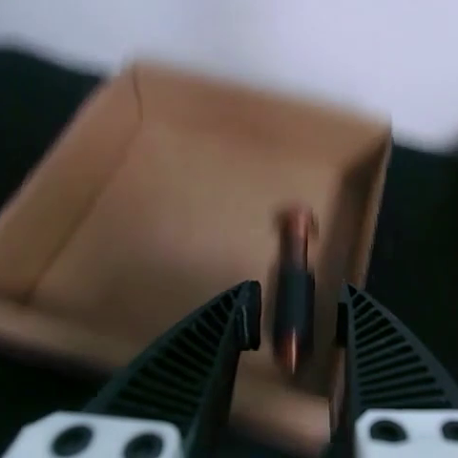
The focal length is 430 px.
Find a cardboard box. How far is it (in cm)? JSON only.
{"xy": [167, 218], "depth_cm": 22.8}
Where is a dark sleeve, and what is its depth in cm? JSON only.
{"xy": [295, 273], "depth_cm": 20.3}
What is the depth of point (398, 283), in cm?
21.6
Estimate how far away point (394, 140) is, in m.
0.273
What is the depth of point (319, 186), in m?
0.244
